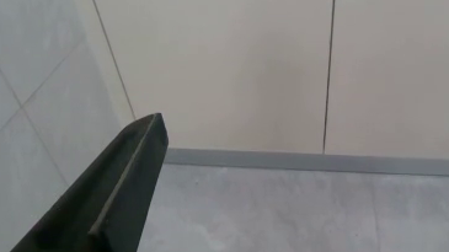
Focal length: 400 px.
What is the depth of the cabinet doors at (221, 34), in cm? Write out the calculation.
Actual size ≈ 38.1 cm
Edge pixels: (110, 34), (329, 34)
Apparent size = 329 − 110 = 219 px
Distance = focal length × actual size ÷ apparent size = 400 × 38.1 ÷ 219 = 69.6 cm
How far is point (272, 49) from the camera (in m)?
0.71
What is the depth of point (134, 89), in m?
0.78
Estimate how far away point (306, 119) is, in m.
0.82
